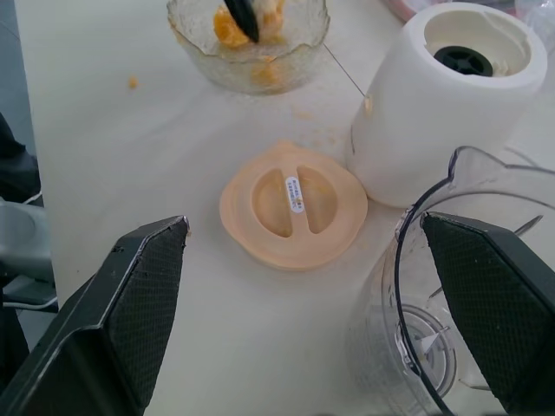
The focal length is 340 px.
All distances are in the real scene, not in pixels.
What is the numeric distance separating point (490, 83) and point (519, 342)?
0.696 feet

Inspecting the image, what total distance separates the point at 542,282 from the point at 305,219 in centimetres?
23.4

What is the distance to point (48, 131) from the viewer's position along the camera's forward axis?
0.381 m

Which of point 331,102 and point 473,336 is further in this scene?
point 331,102

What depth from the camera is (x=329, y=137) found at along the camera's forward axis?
0.374m

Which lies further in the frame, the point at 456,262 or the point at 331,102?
the point at 331,102

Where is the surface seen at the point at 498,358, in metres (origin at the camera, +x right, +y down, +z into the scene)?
(0.045, 0.031, 0.069)

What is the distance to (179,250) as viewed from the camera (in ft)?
0.316

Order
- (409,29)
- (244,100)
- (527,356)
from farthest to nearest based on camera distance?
(244,100) → (409,29) → (527,356)

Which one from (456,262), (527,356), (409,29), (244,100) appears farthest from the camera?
(244,100)

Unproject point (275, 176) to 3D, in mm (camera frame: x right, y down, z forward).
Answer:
(1, -29, 321)

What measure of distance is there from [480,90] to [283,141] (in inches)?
6.89

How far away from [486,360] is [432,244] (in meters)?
0.035

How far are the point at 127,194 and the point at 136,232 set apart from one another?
279 mm

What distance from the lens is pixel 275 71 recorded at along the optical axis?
0.356 m

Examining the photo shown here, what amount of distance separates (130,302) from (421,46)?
0.249m

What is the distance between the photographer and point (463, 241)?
82 millimetres

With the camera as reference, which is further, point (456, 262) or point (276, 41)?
point (276, 41)

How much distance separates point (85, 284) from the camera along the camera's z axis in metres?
0.064

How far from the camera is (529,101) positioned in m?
0.229

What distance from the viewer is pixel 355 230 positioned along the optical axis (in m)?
0.298

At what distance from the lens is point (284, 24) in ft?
1.387

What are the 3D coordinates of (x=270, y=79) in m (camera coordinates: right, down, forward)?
(-0.005, -0.138, 0.368)
